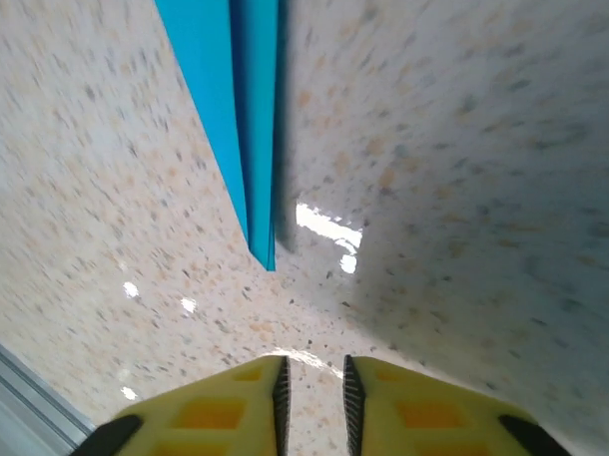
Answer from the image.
What is the distance between the camera and the paper plane near (231, 116)? -> 0.097 metres
What's the distance from my viewpoint to the spot at (606, 91)? -> 0.062 metres
How much more depth does the spot at (392, 225) have than the spot at (565, 154)? -> 0.022 metres
Who's closer to the camera, the spot at (297, 315) or the spot at (136, 379)? -> the spot at (297, 315)
What's the 3D distance the paper plane near (231, 116) to the spot at (136, 379)? -> 0.140 metres
ok so the spot at (404, 398) and the spot at (30, 68), which one is further away from the camera in this shot -> the spot at (30, 68)
Give the 3D distance separating the spot at (565, 154) and the spot at (404, 398). -> 0.052 metres
Determine the distance from the spot at (297, 315) to the spot at (606, 91). -> 0.087 metres
